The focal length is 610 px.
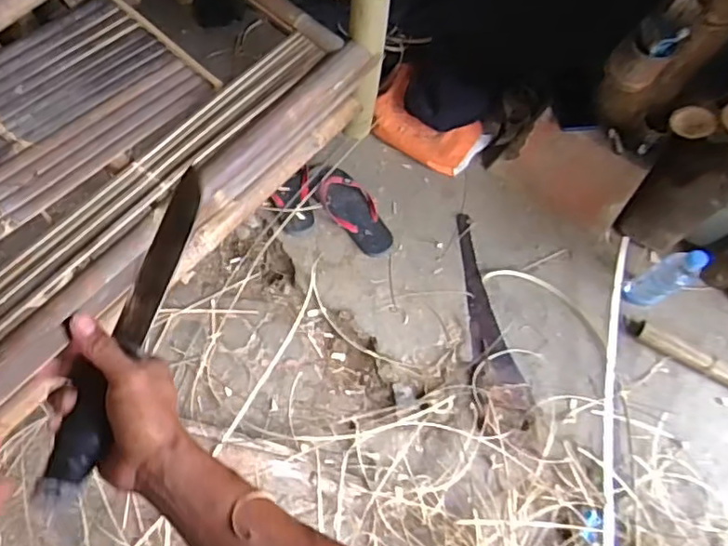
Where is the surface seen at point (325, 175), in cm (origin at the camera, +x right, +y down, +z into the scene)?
(-9.1, -22.6, 141.1)

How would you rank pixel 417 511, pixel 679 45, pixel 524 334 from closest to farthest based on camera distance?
pixel 679 45 < pixel 417 511 < pixel 524 334

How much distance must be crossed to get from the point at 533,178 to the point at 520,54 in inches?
10.57

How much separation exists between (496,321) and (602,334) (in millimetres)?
202

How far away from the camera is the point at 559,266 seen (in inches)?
54.86

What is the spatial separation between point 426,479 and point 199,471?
88.2 centimetres

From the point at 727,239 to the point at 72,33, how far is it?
141.8 cm

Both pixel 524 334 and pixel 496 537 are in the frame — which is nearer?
pixel 496 537

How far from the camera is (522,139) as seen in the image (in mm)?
1376

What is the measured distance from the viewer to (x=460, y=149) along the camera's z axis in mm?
1404

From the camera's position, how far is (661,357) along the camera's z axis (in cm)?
132.8

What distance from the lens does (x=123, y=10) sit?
1208mm

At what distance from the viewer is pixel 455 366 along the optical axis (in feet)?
4.327

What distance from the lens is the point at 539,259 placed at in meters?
1.401

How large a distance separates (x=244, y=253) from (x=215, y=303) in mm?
133

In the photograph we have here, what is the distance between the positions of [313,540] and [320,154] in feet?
3.537

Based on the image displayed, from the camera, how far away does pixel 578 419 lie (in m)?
1.277

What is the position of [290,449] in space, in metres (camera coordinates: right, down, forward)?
(-0.149, 0.348, 1.221)

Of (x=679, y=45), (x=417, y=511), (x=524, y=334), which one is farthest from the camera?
(x=524, y=334)

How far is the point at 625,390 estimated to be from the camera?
1.313 m

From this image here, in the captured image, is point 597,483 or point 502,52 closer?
point 597,483

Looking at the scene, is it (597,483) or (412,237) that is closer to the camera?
(597,483)

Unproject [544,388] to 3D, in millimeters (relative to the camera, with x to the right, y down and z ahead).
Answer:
(359, 232, 1309)
